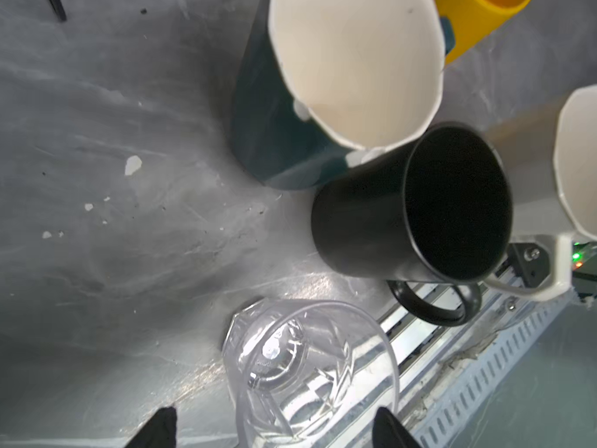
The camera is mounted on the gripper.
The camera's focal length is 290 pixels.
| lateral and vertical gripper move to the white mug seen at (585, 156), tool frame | right: 19 centimetres, up: 6 centimetres |
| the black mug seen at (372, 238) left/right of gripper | right |
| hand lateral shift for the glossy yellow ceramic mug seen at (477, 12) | right: 11 centimetres |
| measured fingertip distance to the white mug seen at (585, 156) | 24 centimetres |
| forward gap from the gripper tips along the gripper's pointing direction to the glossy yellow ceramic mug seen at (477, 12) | 14 centimetres |
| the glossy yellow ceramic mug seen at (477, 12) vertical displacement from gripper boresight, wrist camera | up: 13 centimetres |
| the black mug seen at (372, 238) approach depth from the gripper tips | 9 centimetres |
